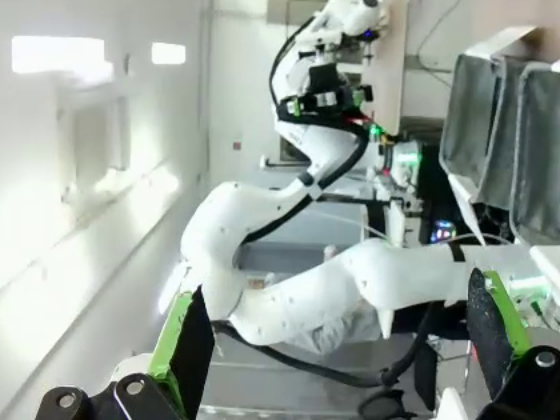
- Say the depth of the point at (195, 35). Reply in plain English.
- From the lens, the point at (195, 35) is about 16.1 feet away.
- what depth is the point at (183, 39) at
Reply in plain English.
- From where the picture was taken, the point at (183, 39) is about 15.1 feet away.
- Which one is closer to the lens, the point at (18, 154) or the point at (220, 42), in this image? Reply in plain English.
- When the point at (18, 154) and the point at (220, 42) are compared by distance to the camera, the closer is the point at (18, 154).
- Can you tell me whether the point at (200, 183) or the point at (124, 352) is closer to the camera? Reply in plain English.
- Looking at the point at (200, 183) and the point at (124, 352), what sits nearer the lens is the point at (124, 352).
- Please verify whether the lens is less than 26 feet from the point at (159, 2). Reply YES or NO.
- YES
